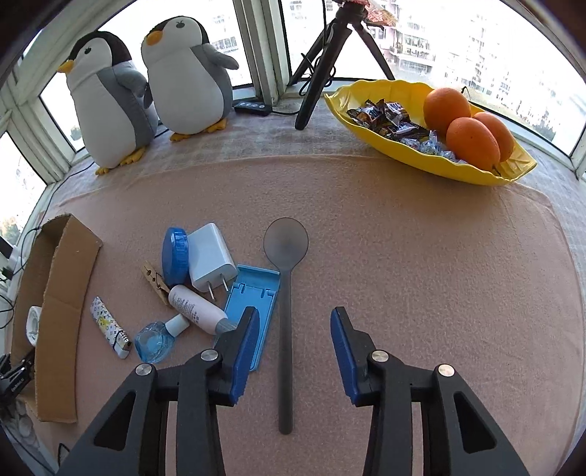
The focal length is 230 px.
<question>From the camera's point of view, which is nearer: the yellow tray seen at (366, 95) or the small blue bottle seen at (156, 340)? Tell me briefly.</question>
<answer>Closer: the small blue bottle</answer>
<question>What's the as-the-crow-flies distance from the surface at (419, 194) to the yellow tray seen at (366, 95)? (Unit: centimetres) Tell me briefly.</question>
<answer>About 16.6 cm.</answer>
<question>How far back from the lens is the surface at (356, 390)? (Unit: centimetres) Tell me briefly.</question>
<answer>The depth is 6.6 cm.</answer>
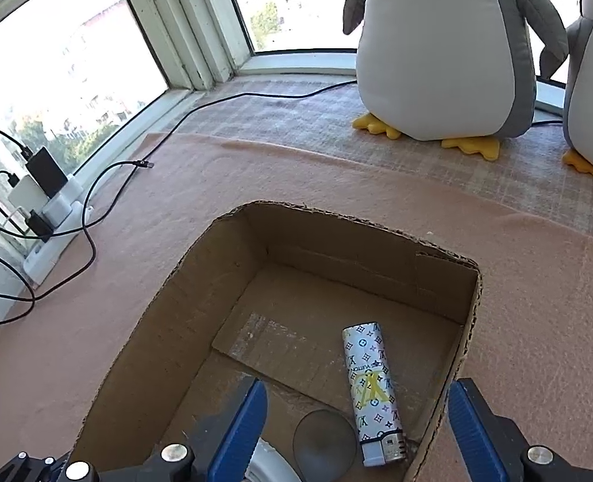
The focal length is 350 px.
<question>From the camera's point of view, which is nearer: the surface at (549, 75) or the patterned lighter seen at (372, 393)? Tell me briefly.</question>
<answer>Closer: the patterned lighter seen at (372, 393)</answer>
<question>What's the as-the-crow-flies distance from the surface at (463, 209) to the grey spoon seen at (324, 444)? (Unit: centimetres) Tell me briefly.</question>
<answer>About 19.6 cm.</answer>
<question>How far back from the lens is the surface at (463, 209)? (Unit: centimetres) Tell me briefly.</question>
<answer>The depth is 25.2 cm.</answer>
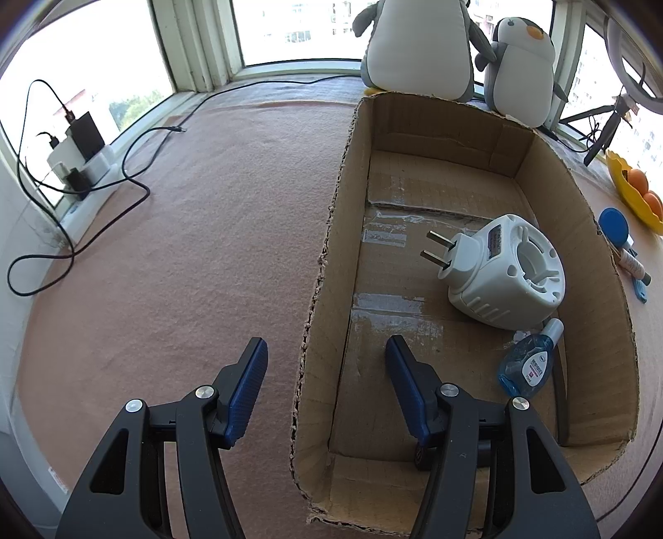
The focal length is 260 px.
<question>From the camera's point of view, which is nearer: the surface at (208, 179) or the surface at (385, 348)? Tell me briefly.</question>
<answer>Closer: the surface at (385, 348)</answer>
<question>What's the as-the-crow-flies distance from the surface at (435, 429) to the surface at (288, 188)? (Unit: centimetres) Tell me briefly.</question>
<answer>About 19.2 cm.</answer>
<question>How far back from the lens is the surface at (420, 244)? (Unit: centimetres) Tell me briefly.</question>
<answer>The depth is 15.9 cm.</answer>
